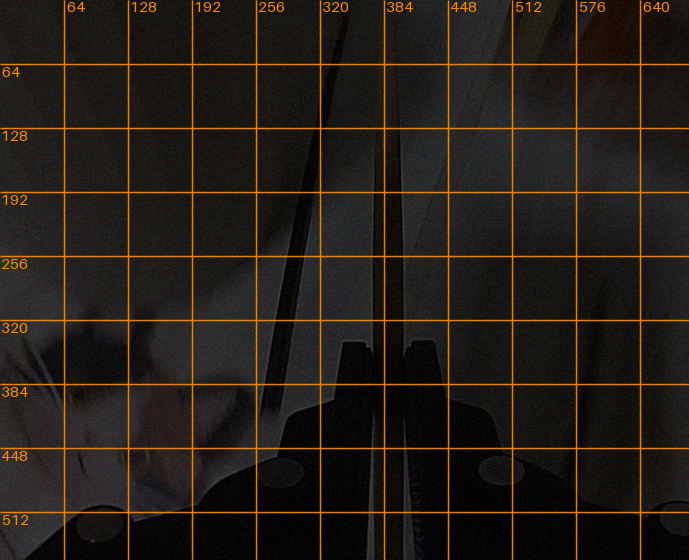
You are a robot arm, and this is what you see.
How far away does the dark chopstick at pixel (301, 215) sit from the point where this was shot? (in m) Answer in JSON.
{"answer_m": 0.29}
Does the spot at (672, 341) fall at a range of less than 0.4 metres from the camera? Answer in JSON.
{"answer": true}
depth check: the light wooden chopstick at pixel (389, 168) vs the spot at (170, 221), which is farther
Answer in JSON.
{"answer": "spot at (170, 221)"}
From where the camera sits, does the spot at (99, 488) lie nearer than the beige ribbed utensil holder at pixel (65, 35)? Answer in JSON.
{"answer": false}
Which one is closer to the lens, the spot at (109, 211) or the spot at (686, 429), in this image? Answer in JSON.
{"answer": "spot at (109, 211)"}
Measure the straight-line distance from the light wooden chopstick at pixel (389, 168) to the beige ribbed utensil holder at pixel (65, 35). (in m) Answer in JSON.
{"answer_m": 0.08}
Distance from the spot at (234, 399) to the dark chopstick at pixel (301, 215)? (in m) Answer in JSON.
{"answer_m": 0.10}
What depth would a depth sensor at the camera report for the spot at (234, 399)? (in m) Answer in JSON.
{"answer_m": 0.26}
